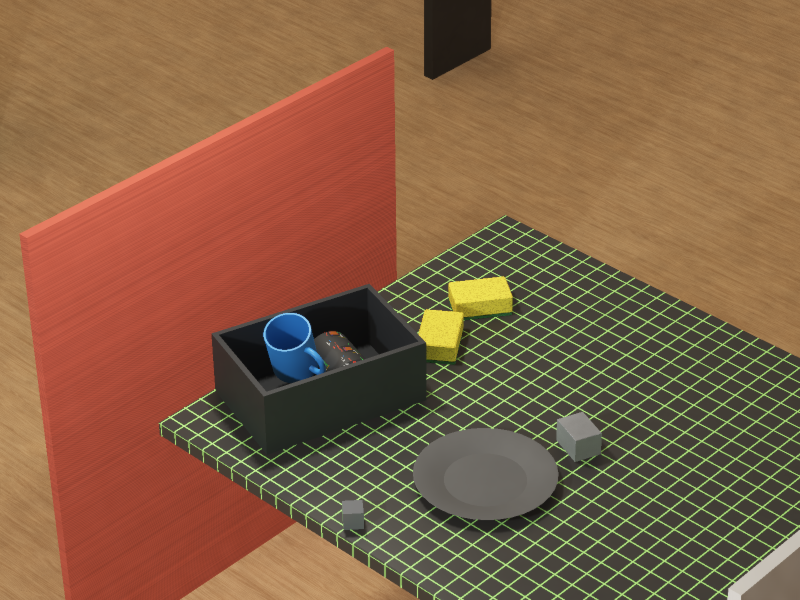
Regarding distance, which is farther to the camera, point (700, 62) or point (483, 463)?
point (700, 62)

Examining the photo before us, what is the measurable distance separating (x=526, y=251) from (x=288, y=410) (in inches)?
28.14

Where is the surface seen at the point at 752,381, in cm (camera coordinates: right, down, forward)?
(60.1, 13.9, 384.6)

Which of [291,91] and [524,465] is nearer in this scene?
[524,465]

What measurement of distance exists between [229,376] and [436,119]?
95.67 inches

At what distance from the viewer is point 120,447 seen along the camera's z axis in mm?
4191

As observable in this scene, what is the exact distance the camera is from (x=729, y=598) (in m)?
2.92

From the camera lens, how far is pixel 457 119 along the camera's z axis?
6069 mm

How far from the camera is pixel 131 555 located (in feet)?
14.24

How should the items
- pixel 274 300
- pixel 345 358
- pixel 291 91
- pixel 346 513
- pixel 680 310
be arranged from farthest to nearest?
pixel 291 91, pixel 274 300, pixel 680 310, pixel 345 358, pixel 346 513

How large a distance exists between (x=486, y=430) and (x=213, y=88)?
106.74 inches

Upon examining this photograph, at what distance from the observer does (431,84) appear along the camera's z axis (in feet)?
20.43

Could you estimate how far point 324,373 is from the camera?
367.5 centimetres

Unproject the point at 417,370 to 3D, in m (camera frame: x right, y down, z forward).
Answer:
(0.029, 0.118, 3.765)

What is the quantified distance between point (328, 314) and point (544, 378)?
1.266 ft

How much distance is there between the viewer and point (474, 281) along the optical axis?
4.03 meters

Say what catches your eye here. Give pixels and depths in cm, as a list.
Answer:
- mug [292, 348]: 380.9 cm
- block [352, 514]: 352.0 cm

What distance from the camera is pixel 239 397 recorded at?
373.4cm
